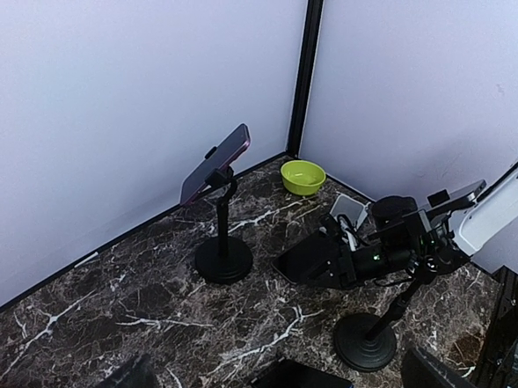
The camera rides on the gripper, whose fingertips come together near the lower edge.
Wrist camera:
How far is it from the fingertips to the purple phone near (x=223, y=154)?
The purple phone near (x=223, y=154) is 37.3 cm away.
